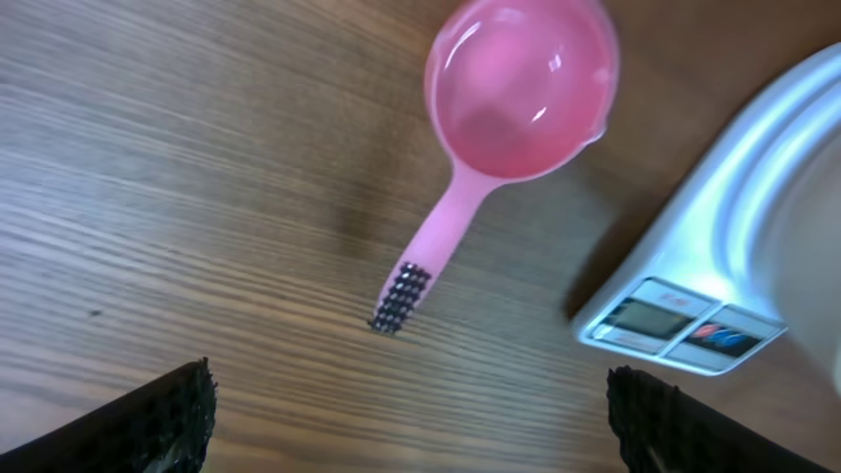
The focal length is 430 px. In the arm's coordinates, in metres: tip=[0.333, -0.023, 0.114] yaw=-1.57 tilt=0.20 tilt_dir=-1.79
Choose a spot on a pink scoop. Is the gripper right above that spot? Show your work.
Pink scoop: at (523, 58)
Where the gripper would land: (370, 183)
Error right in the image ≈ 0.067 m
Error up in the image ≈ 0.056 m
Image right, in the arm's axes = (cos(yaw), sin(yaw)) = (cos(-1.57), sin(-1.57)) = (0.001, -1.000)
Image up, in the arm's axes = (-sin(yaw), cos(yaw)) = (1.000, 0.001)
Move = error right · image right + error up · image up = 0.067 · (0.001, -1.000) + 0.056 · (1.000, 0.001) = (0.056, -0.067) m
Target = tip + move = (0.333, -0.023) + (0.056, -0.067) = (0.389, -0.090) m
Length of the move = √(0.056² + (-0.067)²) = 0.087 m
Lined up (within 0.02 m)? 0.087 ≥ 0.02, so no
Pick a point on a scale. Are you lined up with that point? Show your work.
Scale: at (681, 310)
Where the gripper would land: (370, 183)
Error right in the image ≈ 0.186 m
Error up in the image ≈ -0.090 m
Image right, in the arm's axes = (cos(yaw), sin(yaw)) = (cos(-1.57), sin(-1.57)) = (0.001, -1.000)
Image up, in the arm's axes = (-sin(yaw), cos(yaw)) = (1.000, 0.001)
Move = error right · image right + error up · image up = 0.186 · (0.001, -1.000) + (-0.090) · (1.000, 0.001) = (-0.090, -0.186) m
Target = tip + move = (0.333, -0.023) + (-0.090, -0.186) = (0.243, -0.209) m
Length of the move = √((-0.090)² + (-0.186)²) = 0.207 m
Lined up (within 0.02 m)? 0.207 ≥ 0.02, so no
